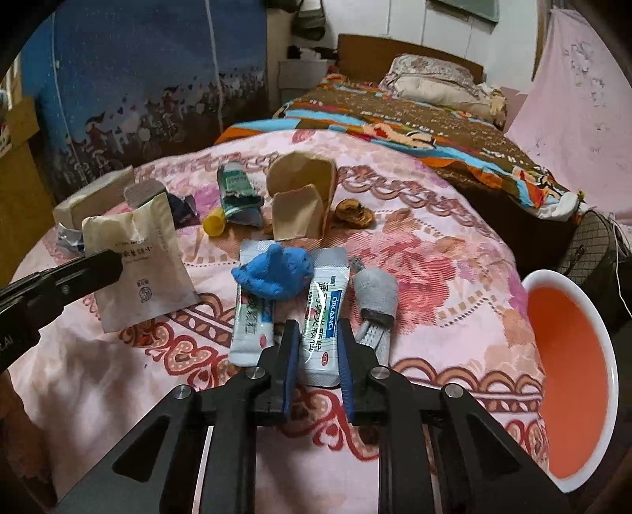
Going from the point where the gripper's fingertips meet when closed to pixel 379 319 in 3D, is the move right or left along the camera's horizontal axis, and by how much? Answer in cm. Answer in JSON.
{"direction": "right", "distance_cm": 3.1}

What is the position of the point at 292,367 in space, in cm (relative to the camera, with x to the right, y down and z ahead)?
(-0.8, 3.9, 8.6)

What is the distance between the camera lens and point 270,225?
173mm

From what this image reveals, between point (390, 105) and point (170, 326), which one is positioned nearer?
point (170, 326)

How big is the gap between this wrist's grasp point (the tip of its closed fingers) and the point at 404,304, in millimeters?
53

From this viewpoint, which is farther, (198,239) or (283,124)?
(283,124)

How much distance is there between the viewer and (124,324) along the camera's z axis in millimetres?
105

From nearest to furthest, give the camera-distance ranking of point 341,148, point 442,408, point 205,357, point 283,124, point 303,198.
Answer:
point 442,408 < point 205,357 < point 303,198 < point 341,148 < point 283,124

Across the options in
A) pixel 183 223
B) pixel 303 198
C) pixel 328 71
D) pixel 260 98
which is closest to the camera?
pixel 303 198

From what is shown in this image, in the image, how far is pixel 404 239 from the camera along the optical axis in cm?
16.4

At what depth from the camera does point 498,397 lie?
79 millimetres

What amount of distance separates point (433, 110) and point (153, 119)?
4.986ft

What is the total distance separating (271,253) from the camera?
0.117 m

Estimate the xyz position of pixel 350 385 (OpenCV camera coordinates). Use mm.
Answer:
(13, 41, 74)

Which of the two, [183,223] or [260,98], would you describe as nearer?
[183,223]

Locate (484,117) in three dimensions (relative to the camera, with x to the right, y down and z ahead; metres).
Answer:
(1.323, -1.135, 1.275)

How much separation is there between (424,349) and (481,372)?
35mm

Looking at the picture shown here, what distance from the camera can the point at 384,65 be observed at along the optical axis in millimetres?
1618

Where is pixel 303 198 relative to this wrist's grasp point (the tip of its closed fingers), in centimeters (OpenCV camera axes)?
(-0.7, -7.7, 1.8)

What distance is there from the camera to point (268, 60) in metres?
1.355

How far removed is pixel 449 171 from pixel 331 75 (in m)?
1.683

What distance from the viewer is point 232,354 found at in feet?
0.347

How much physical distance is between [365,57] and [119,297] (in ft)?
8.249

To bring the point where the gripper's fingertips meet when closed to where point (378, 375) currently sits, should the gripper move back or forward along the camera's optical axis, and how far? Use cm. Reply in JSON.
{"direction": "back", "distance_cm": 5.4}

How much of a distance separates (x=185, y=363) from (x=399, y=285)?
0.420 ft

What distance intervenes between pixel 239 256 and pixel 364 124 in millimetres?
757

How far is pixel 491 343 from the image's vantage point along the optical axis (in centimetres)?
10.4
